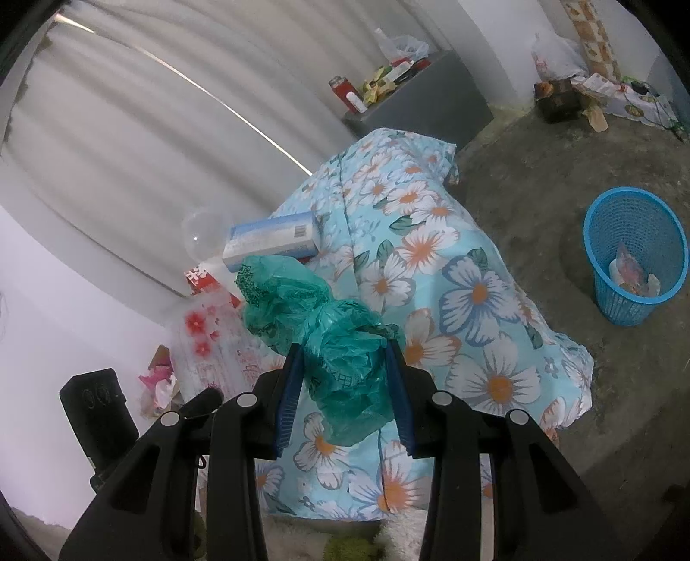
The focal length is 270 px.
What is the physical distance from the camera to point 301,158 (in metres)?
1.121

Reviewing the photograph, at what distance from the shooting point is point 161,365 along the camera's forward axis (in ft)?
4.050

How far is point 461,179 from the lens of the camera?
36.79 inches

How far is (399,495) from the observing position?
13.4cm

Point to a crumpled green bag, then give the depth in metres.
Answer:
(319, 328), 0.119 metres

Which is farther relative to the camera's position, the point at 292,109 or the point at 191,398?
the point at 292,109

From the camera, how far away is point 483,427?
0.207ft

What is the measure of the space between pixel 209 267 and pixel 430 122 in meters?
1.014

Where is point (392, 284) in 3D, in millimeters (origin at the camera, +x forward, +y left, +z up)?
(240, -47, 1)

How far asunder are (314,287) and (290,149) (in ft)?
3.769

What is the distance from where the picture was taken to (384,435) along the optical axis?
167 millimetres

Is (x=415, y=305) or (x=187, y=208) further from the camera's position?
(x=187, y=208)

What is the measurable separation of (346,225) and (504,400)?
28.0 centimetres

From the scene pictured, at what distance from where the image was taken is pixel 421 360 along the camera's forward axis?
18.2cm

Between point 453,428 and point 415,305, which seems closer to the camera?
point 453,428

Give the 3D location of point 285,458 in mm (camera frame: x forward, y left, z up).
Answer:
(200, 50, -157)

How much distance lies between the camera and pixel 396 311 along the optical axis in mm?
222

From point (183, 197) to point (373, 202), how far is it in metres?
1.211

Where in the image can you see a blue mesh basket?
(621, 216)
